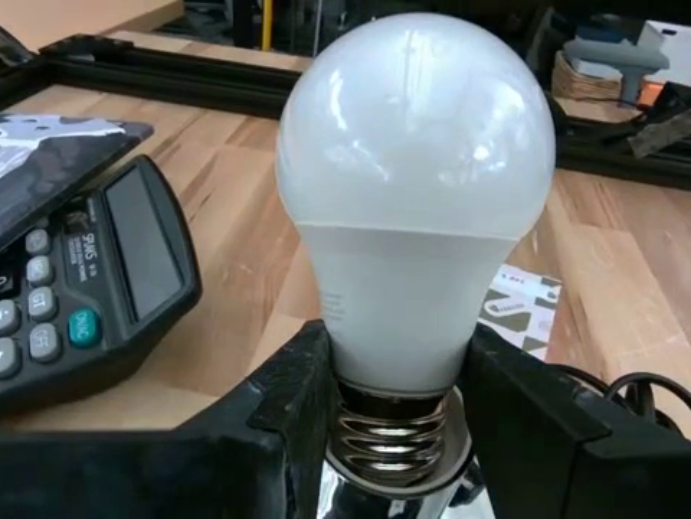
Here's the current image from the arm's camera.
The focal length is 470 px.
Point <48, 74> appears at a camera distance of 0.404 meters.
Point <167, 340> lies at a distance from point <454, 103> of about 0.176 meters.
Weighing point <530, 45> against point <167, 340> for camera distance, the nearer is point <167, 340>.
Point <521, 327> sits 0.231 meters from the camera.
